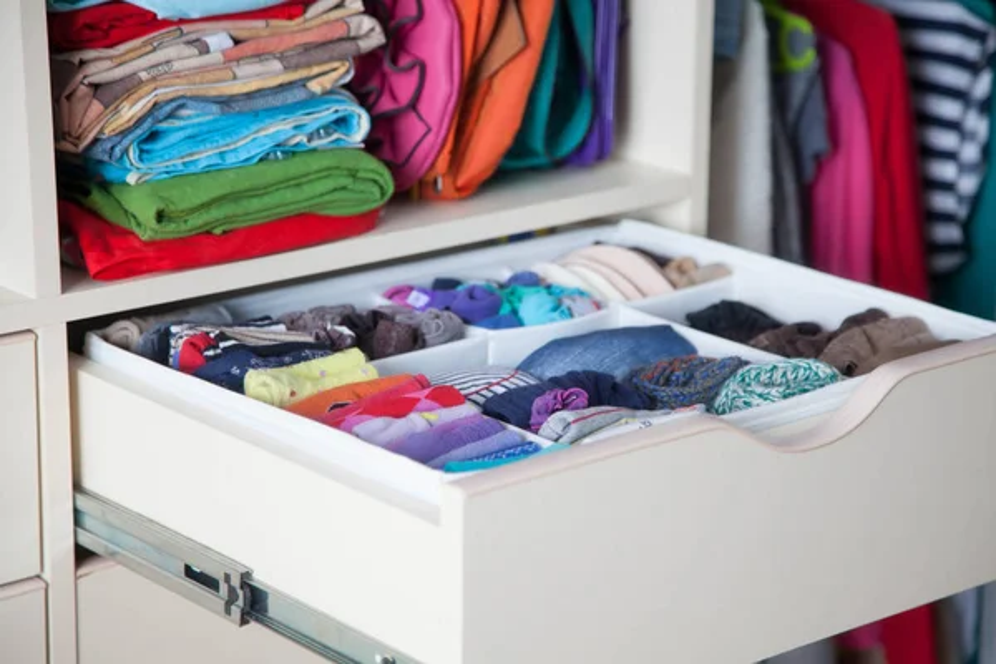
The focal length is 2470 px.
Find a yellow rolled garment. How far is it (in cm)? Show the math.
Position in the image: (307, 377)
Endpoints: (246, 392), (371, 364)
Apparent span = √((371 - 246)² + (392 - 364)²) = 128 px
Actual span ≈ 10.0 cm
Distance from the camera = focal length · actual span / apparent span = 2470 · 10.0 / 128 = 193.0 cm
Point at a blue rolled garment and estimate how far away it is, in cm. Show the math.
Position in the image: (229, 140)
Endpoints: (87, 163), (369, 117)
Apparent span = √((369 - 87)² + (163 - 117)²) = 286 px
Actual span ≈ 23.3 cm
Distance from the camera = focal length · actual span / apparent span = 2470 · 23.3 / 286 = 201.2 cm
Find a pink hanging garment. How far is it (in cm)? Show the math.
Position in the image: (844, 176)
Endpoints: (839, 43), (845, 278)
Apparent span = √((845 - 839)² + (278 - 43)²) = 235 px
Actual span ≈ 25.3 cm
Distance from the camera = focal length · actual span / apparent span = 2470 · 25.3 / 235 = 265.9 cm
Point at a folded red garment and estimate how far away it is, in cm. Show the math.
Position in the image: (201, 248)
Endpoints: (65, 248), (374, 224)
Apparent span = √((374 - 65)² + (248 - 224)²) = 310 px
Actual span ≈ 25.0 cm
Distance from the camera = focal length · actual span / apparent span = 2470 · 25.0 / 310 = 199.2 cm
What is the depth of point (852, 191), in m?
2.67
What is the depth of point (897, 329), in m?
2.07
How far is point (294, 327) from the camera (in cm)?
207.6
